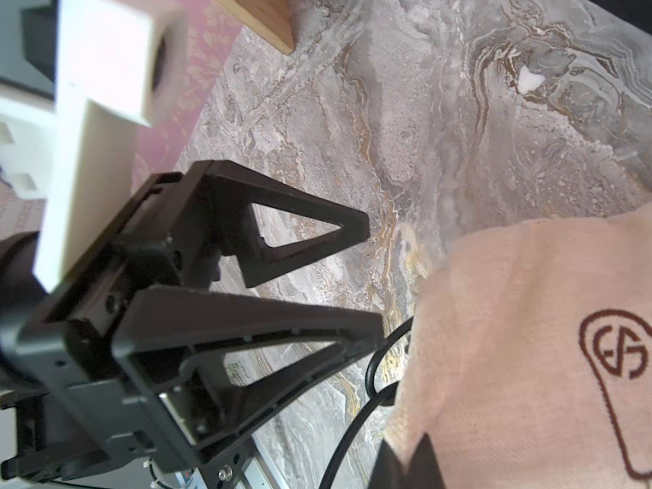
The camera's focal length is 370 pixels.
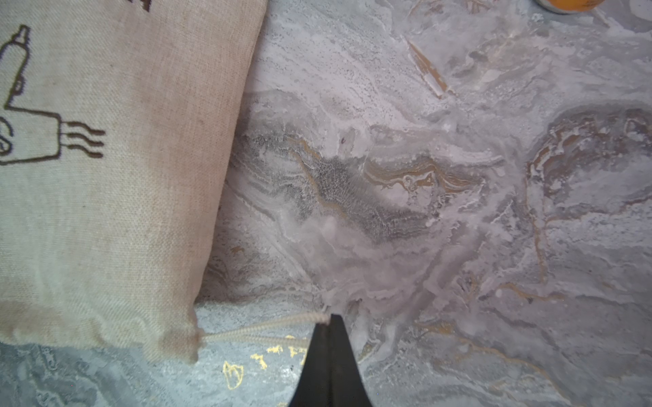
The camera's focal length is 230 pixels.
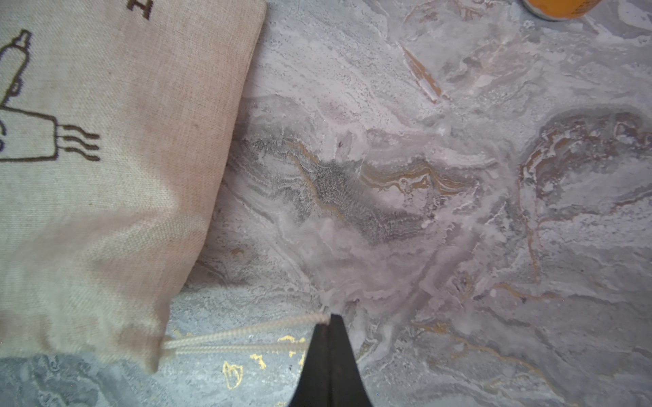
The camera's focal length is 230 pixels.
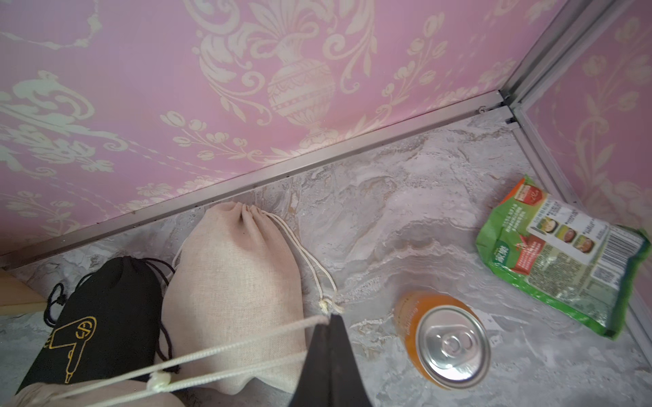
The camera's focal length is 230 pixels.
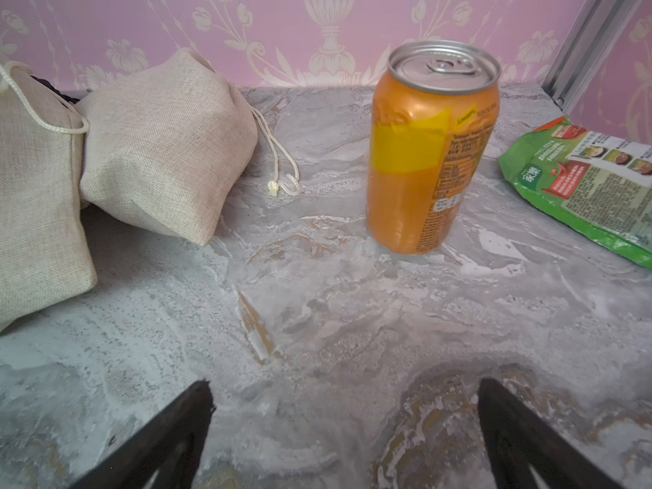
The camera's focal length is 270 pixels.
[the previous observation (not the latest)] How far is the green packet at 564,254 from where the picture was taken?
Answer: Around 258 millimeters.
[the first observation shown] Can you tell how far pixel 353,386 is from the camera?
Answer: Around 323 millimeters.
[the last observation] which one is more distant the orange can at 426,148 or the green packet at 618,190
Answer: The green packet.
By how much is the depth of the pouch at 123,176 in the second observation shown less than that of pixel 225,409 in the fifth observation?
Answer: 36 millimeters.
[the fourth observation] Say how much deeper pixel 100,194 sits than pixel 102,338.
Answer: Around 72 millimeters.
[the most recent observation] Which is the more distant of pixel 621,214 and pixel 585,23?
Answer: Pixel 585,23.
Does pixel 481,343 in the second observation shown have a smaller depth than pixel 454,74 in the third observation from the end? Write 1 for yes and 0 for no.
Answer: 1
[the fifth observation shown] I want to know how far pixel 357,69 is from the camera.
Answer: Around 381 millimeters.
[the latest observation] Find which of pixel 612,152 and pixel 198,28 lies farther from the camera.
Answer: Pixel 198,28.
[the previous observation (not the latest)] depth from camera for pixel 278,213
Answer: Around 352 millimeters.
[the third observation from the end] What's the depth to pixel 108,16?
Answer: Around 131 millimeters.
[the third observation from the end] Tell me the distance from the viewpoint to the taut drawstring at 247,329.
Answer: Around 157 millimeters.
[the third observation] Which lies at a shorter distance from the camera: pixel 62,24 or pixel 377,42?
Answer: Pixel 62,24.
